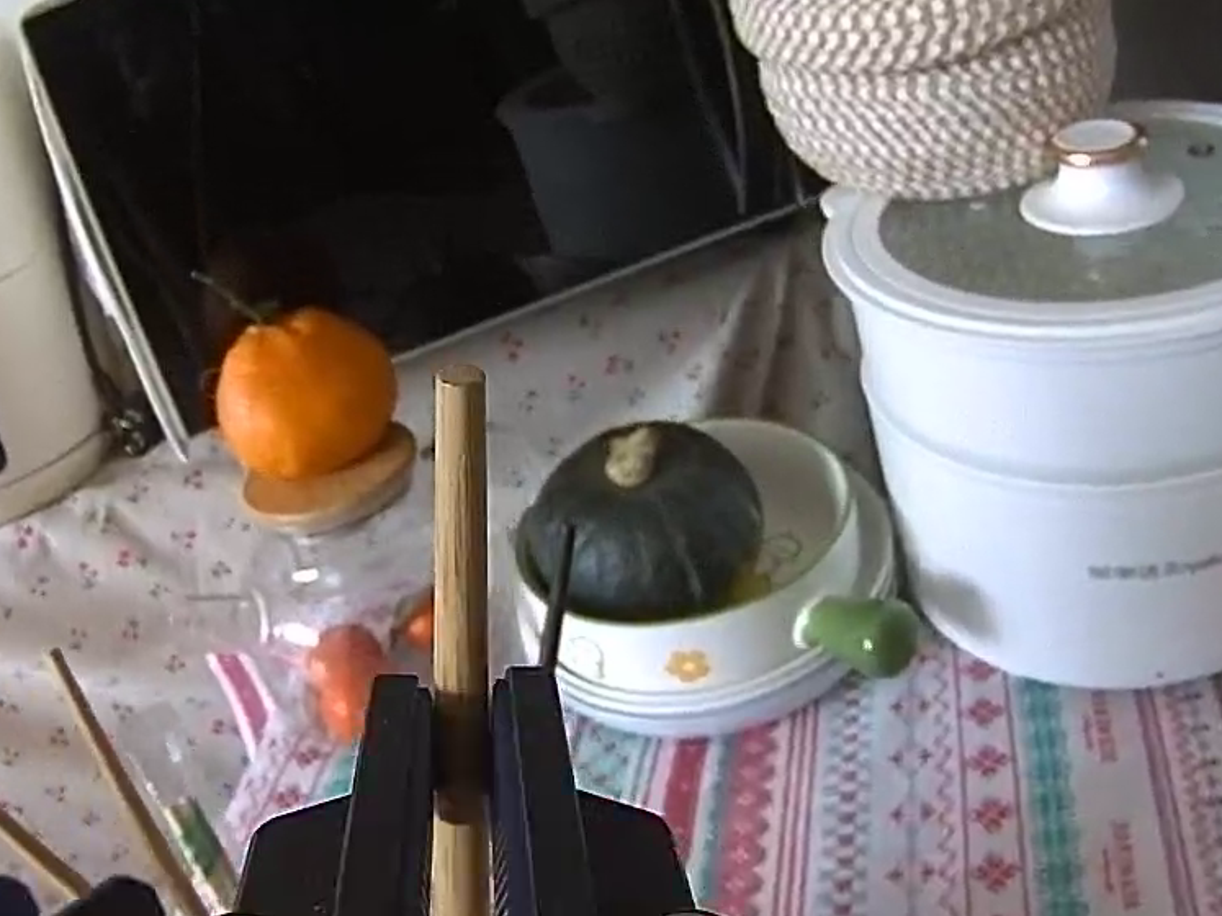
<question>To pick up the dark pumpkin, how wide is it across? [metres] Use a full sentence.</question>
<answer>Width-wise, the dark pumpkin comes in at 0.104 m.</answer>
